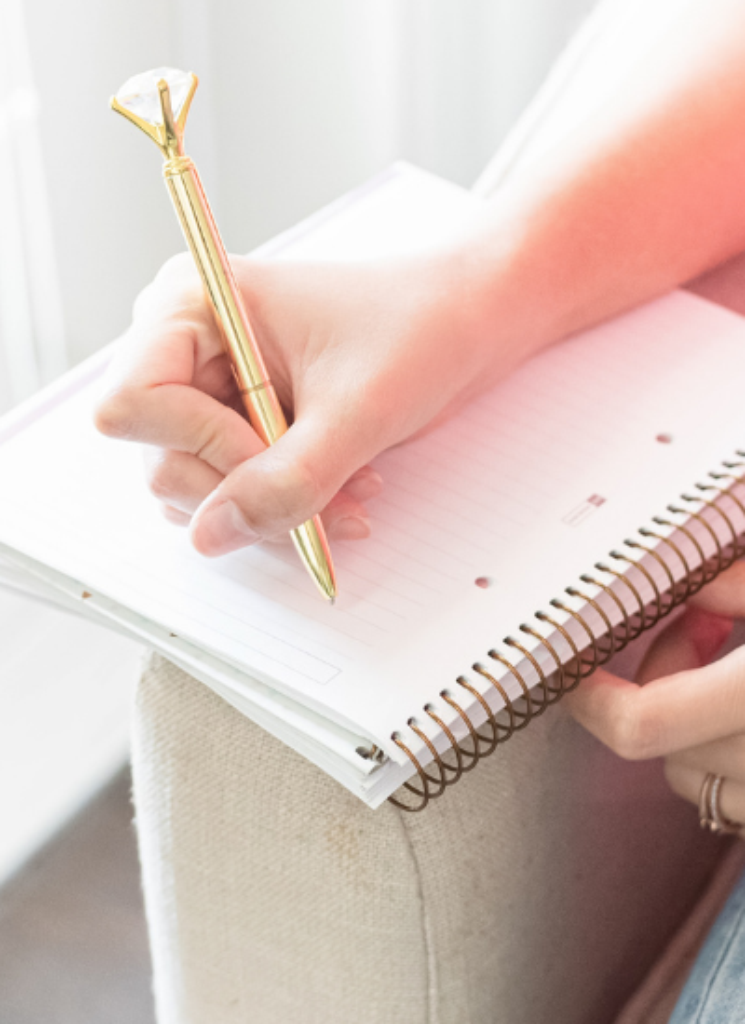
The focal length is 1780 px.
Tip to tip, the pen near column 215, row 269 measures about 13.3 cm.
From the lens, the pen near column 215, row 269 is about 42.9 cm away.
